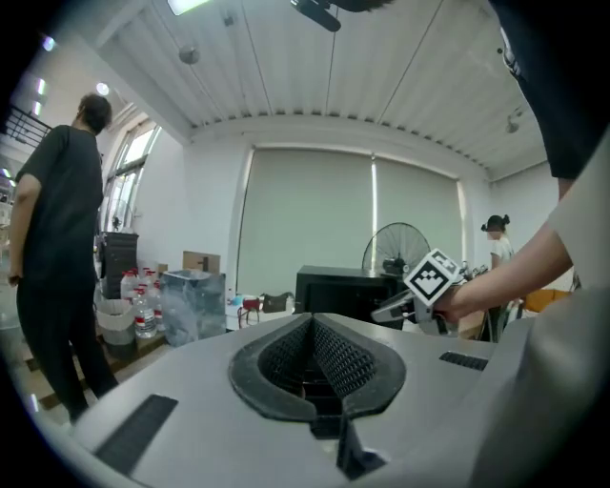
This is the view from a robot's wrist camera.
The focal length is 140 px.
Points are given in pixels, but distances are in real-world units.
direct distance the spot at [351, 196]–the spot at [326, 221]:
0.48 m
the cardboard box depth (from camera):
1.52 m
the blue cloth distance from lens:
blue cloth not visible
the spot at [293, 278] distance from the spot at [367, 205]:
1.37 m
